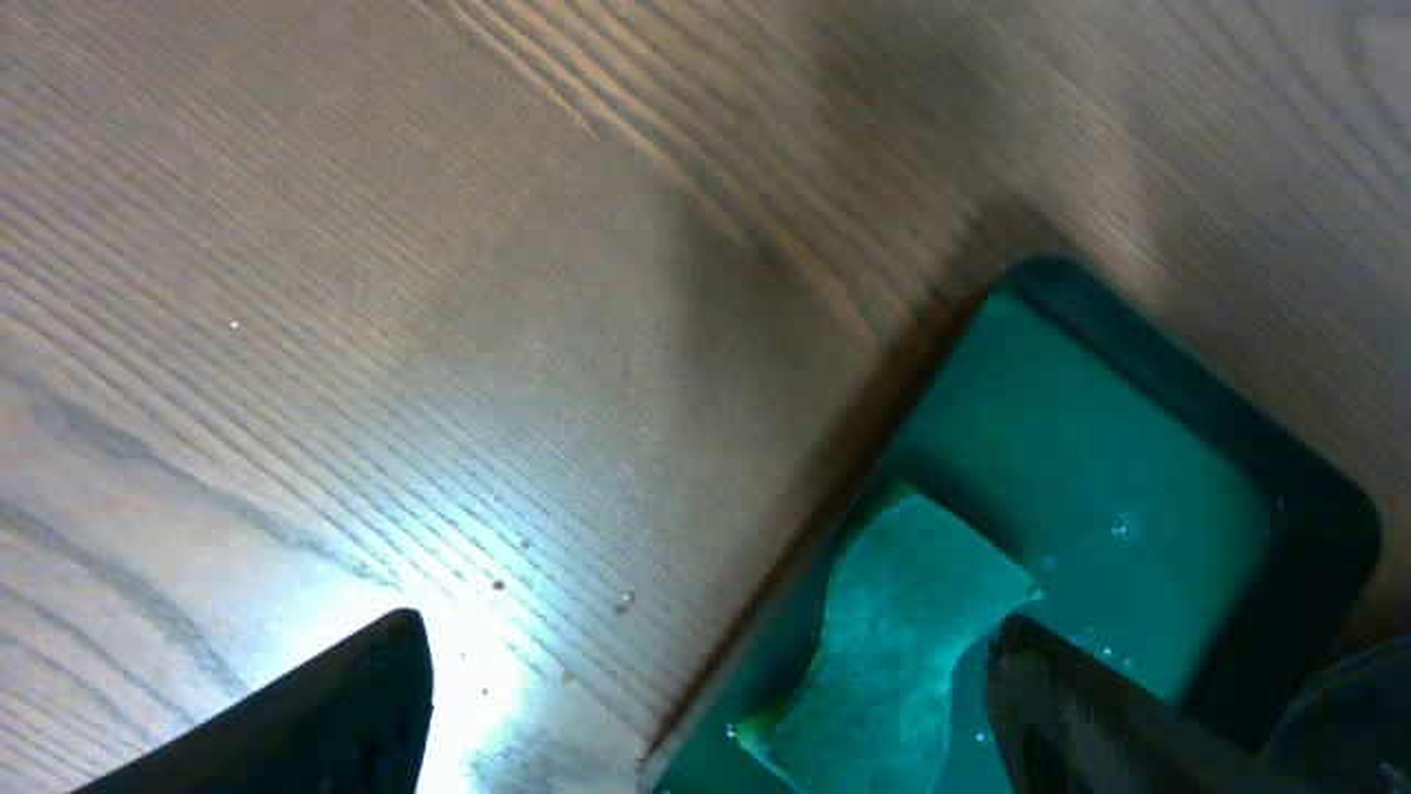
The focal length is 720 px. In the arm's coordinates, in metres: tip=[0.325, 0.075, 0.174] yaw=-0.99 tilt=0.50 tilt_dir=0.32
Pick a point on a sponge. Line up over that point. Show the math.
Sponge: pixel (929, 585)
Spot straight below the gripper: (640, 494)
Offset right in the image ≈ 0.104 m
Offset up in the image ≈ -0.030 m
Image right, in the arm's axes = (cos(yaw), sin(yaw)) = (cos(-0.99), sin(-0.99)) = (0.549, -0.836)
Image up, in the arm's axes = (-sin(yaw), cos(yaw)) = (0.836, 0.549)
Move = offset right × image right + offset up × image up = 0.104 × (0.549, -0.836) + (-0.030) × (0.836, 0.549) = (0.032, -0.103) m
Goal = tip + move = (0.325, 0.075) + (0.032, -0.103) = (0.357, -0.028) m
Distance to move = √(0.032² + (-0.103)²) = 0.108 m
Lined up before the move (within 0.02 m)? 0.108 ≥ 0.02, so no
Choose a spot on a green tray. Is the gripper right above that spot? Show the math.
Green tray: pixel (1193, 537)
Spot straight below the gripper: (640, 494)
Offset right in the image ≈ 0.235 m
Offset up in the image ≈ -0.018 m
Image right, in the arm's axes = (cos(yaw), sin(yaw)) = (cos(-0.99), sin(-0.99)) = (0.549, -0.836)
Image up, in the arm's axes = (-sin(yaw), cos(yaw)) = (0.836, 0.549)
Move = offset right × image right + offset up × image up = 0.235 × (0.549, -0.836) + (-0.018) × (0.836, 0.549) = (0.114, -0.206) m
Goal = tip + move = (0.325, 0.075) + (0.114, -0.206) = (0.439, -0.131) m
Distance to move = √(0.114² + (-0.206)²) = 0.235 m
Lined up (within 0.02 m)? 0.235 ≥ 0.02, so no
